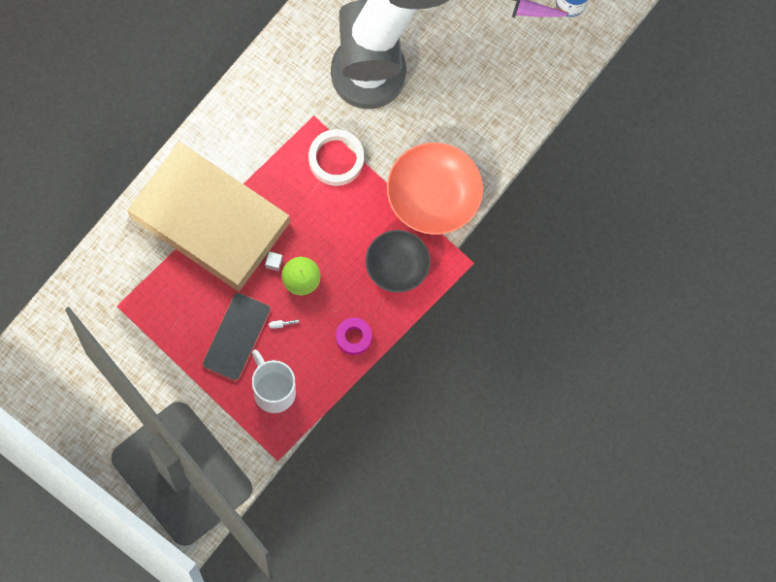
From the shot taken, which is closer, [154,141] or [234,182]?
[234,182]

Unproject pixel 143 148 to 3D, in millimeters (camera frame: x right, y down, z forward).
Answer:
(-528, -306, 4658)

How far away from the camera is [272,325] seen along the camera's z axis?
12.754 feet

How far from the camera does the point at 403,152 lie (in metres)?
3.992

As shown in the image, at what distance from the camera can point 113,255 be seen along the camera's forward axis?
3.926m

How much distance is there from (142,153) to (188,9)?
34.7 centimetres

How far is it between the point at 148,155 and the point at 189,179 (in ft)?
2.494

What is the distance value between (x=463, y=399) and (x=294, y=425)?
29.75 inches

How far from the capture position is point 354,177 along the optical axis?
3961 mm

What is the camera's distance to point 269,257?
3907 mm

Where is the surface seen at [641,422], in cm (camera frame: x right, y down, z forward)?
(53.2, 27.6, 453.4)

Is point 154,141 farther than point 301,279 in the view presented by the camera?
Yes

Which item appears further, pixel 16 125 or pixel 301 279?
pixel 16 125

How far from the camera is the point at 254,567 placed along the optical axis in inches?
174.52

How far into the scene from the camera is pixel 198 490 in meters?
3.691

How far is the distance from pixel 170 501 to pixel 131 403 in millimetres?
250

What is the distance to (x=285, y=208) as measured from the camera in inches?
155.80
